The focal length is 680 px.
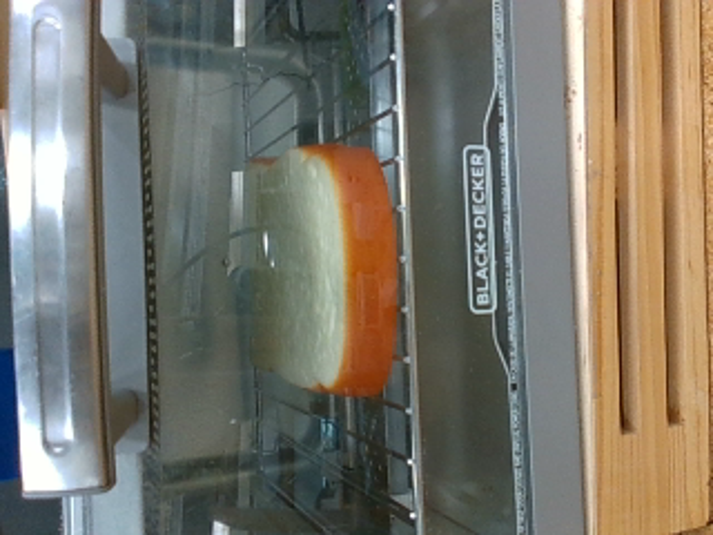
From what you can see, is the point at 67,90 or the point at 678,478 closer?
the point at 67,90

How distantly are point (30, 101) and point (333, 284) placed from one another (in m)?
0.12

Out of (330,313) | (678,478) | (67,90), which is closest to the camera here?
(67,90)

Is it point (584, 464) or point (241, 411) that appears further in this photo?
point (241, 411)

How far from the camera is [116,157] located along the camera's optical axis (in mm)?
218

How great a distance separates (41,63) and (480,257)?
6.28 inches

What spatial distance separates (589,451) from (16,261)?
0.676 feet

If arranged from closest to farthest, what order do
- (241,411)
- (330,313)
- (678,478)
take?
(330,313), (678,478), (241,411)

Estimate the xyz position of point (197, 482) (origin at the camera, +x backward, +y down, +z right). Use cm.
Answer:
(-42.0, 13.3, -10.5)

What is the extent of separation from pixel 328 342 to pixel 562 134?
0.388 ft

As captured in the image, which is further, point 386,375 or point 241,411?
point 241,411

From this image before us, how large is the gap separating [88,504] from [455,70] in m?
0.20

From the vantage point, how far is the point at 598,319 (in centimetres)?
26.3

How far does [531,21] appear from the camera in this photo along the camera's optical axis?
260mm

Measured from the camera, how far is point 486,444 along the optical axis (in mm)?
264

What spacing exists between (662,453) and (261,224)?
0.20 metres

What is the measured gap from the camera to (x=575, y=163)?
0.847ft

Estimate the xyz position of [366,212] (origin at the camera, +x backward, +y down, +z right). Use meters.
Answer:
(-0.241, -0.019, -0.001)

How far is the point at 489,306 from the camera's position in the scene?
0.26 m

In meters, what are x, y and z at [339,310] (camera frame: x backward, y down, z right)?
(-0.245, 0.016, -0.010)

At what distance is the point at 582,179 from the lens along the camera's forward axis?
0.847ft

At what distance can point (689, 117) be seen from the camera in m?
0.28

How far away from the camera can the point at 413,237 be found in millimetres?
248
